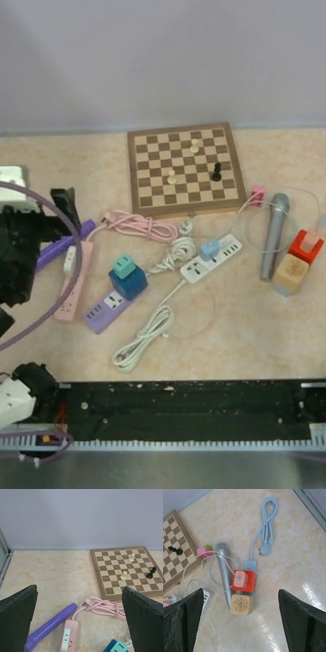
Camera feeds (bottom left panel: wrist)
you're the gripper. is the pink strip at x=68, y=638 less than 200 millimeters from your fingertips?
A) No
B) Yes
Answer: A)
